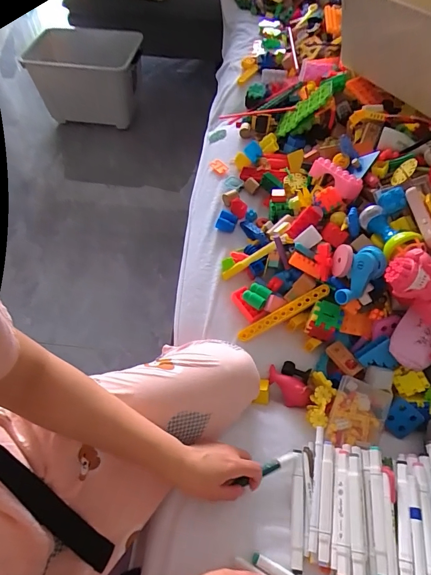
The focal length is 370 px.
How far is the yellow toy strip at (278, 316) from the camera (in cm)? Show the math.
Opposite edges: (238, 340), (329, 287)
True span ≈ 18.8 cm
Apparent span = √((329 − 238)² + (340 − 287)²) = 105 px
Distance = focal length × true span / apparent span = 370 × 18.8 / 105 = 66.2 cm
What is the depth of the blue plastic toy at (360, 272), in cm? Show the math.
Opposite edges: (334, 300), (382, 252)
True span ≈ 11.1 cm
Apparent span = √((382 − 334)² + (300 − 252)²) = 68 px
Distance = focal length × true span / apparent span = 370 × 11.1 / 68 = 60.4 cm
